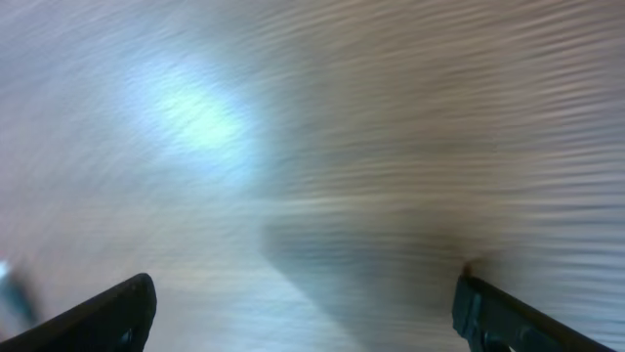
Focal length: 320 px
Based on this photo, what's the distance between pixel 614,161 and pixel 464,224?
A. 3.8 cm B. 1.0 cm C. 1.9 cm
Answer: A. 3.8 cm
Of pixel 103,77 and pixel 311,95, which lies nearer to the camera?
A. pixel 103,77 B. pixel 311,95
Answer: B. pixel 311,95
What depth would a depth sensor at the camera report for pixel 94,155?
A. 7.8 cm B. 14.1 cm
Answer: B. 14.1 cm
